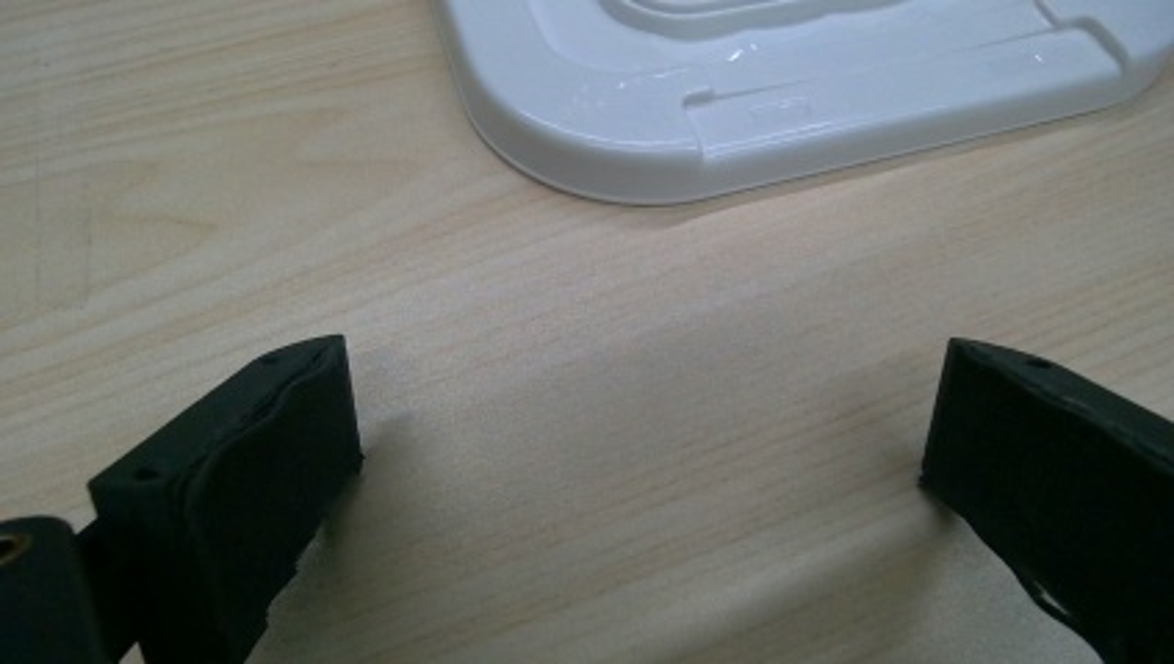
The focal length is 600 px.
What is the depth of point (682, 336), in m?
0.11
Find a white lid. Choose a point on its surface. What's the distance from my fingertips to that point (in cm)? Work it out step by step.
Where the fingertips would meet: at (638, 372), depth ~ 11.4 cm
White lid: at (834, 95), depth ~ 12.1 cm
Forward = object depth - fingertip depth = 12.1 - 11.4 = 0.7 cm
Right of the fingertips ~ 4.1 cm
Down from the fingertips ~ -5.6 cm
Distance = sqrt(forward**2 + right**2 + down**2) = sqrt(0.7**2 + 4.1**2 + (-5.6)**2) = 7.0 cm
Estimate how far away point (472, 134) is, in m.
0.13
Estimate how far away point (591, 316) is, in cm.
11.0
